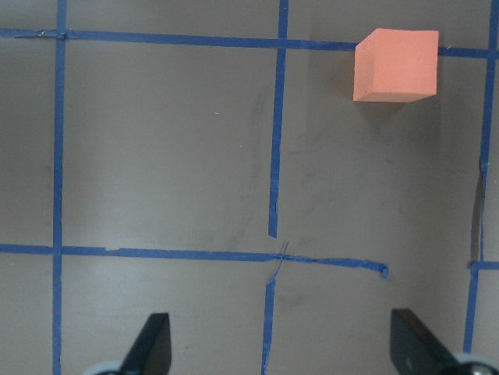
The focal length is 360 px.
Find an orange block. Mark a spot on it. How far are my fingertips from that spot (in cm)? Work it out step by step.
Where the fingertips would meet: at (278, 320), depth ≈ 16.0 cm
Orange block: at (395, 60), depth ≈ 34.1 cm
Forward = object depth - fingertip depth = 34.1 - 16.0 = 18.1 cm
Right of the fingertips ≈ 12.3 cm
Down from the fingertips ≈ -17.8 cm
Distance = √(forward² + right² + down²) = √(18.1² + 12.3² + (-17.8)²) = 28.2 cm
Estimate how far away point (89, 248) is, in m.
0.414
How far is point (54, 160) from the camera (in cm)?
40.4
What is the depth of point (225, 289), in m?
0.421
